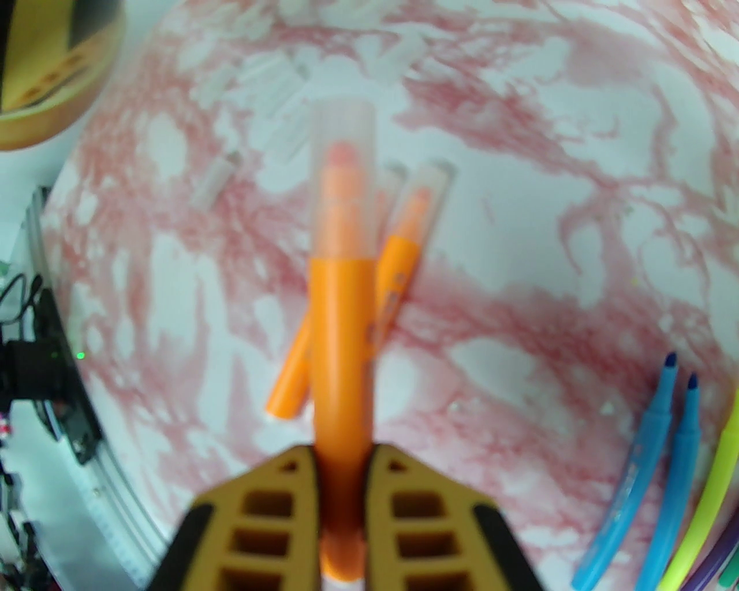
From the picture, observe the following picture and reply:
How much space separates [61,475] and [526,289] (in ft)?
1.63

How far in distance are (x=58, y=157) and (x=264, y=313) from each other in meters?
0.49

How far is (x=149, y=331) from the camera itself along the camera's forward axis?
0.24m

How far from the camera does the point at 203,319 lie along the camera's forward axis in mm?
220

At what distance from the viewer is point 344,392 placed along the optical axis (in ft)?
0.26

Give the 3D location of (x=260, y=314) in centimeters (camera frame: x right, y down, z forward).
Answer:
(-4.6, 1.9, 20.3)

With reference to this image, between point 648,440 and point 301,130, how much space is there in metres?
0.24

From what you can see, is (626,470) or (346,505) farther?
(626,470)

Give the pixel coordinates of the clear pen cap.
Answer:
(342, 179)

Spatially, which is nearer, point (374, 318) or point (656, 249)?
point (374, 318)

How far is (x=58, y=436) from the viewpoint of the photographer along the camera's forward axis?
0.30 m

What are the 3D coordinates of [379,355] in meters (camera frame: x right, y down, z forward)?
(0.015, 0.034, 0.173)

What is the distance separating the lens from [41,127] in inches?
14.63

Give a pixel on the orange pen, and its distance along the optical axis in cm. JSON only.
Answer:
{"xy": [340, 346], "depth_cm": 8.0}

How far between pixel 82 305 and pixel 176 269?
148 mm

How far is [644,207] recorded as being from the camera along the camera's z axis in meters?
0.13

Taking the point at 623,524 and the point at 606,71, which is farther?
the point at 606,71

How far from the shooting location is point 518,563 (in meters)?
0.04

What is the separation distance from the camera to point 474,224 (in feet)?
0.53
